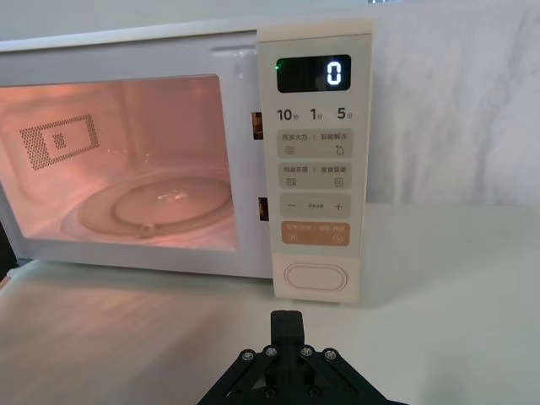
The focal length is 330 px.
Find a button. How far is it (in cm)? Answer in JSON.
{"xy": [305, 276], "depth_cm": 30.9}
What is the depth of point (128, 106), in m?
0.542
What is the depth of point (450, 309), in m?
0.318
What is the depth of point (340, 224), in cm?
28.0
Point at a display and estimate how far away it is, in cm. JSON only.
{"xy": [310, 73], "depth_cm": 23.5}
